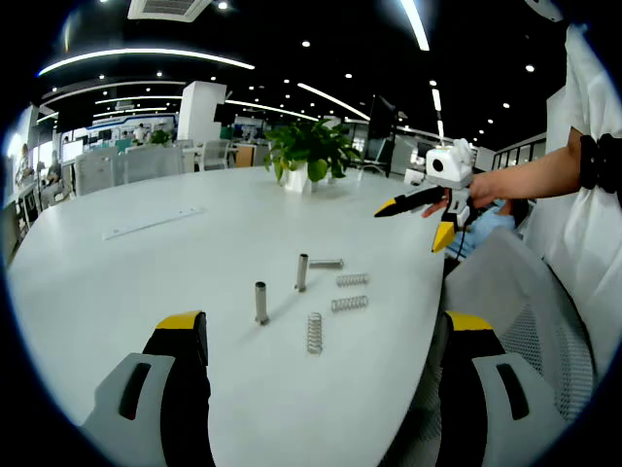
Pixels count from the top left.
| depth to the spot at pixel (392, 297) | 30.1 centimetres |
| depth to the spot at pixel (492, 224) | 80.7 centimetres |
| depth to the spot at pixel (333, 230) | 51.2 centimetres |
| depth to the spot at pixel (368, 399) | 14.5 centimetres |
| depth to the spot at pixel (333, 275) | 33.6 centimetres |
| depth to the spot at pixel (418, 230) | 62.0 centimetres |
